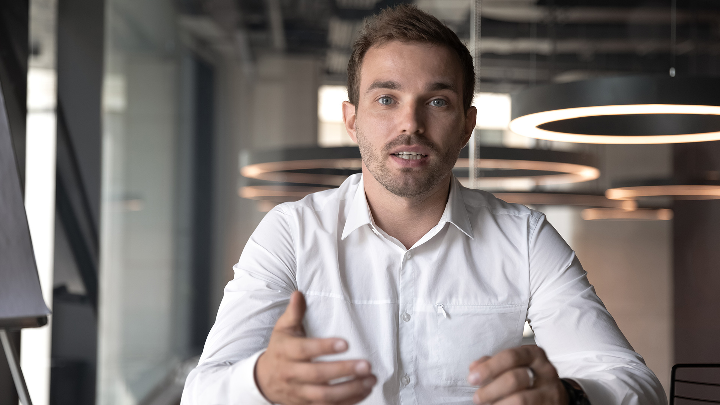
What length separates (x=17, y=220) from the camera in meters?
1.74

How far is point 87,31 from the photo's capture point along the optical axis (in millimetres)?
3141

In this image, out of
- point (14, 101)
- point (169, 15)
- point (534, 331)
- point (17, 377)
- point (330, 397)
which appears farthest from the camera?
point (169, 15)

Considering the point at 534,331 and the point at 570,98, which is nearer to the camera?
the point at 534,331

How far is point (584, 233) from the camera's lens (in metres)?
3.28

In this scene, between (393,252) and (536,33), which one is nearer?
(393,252)

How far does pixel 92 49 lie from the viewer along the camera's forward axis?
3145 mm

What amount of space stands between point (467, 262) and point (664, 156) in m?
2.48

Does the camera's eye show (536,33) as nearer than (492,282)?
No

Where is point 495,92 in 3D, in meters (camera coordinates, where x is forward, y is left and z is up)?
(3.36, -0.83, 0.68)

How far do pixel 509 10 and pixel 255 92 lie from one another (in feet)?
5.50

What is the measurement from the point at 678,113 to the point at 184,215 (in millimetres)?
2566

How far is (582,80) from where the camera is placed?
6.03ft

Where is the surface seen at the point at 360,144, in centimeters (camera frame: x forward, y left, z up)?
(146, 0, 15)

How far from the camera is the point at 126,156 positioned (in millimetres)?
3291

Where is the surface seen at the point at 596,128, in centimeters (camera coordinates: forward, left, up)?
(227, -98, 31)

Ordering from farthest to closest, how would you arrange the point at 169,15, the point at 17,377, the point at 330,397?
1. the point at 169,15
2. the point at 17,377
3. the point at 330,397

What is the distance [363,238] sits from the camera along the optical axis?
4.74 feet

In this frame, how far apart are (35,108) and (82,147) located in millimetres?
307

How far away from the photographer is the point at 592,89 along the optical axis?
1.78 metres

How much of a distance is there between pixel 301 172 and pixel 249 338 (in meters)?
2.06

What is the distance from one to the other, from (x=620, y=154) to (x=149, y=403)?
10.7 ft

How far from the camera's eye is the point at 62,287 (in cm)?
313
